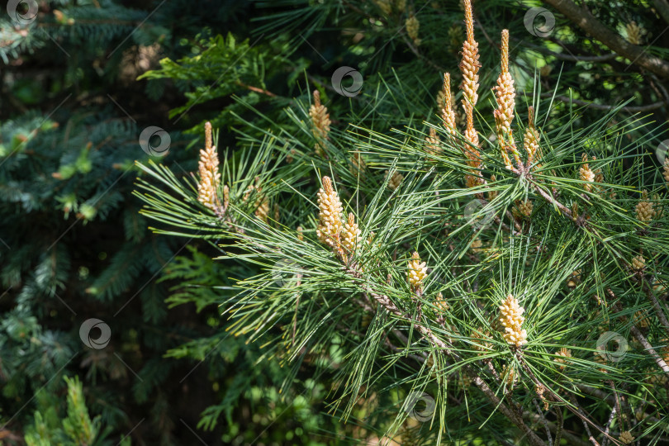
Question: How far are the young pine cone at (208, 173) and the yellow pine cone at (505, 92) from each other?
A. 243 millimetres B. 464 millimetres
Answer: A.

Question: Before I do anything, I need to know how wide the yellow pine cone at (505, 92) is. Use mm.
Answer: 14 millimetres

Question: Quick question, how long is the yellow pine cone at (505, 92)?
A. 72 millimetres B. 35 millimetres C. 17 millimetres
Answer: A.

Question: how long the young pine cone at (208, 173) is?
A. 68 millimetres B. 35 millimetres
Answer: A.

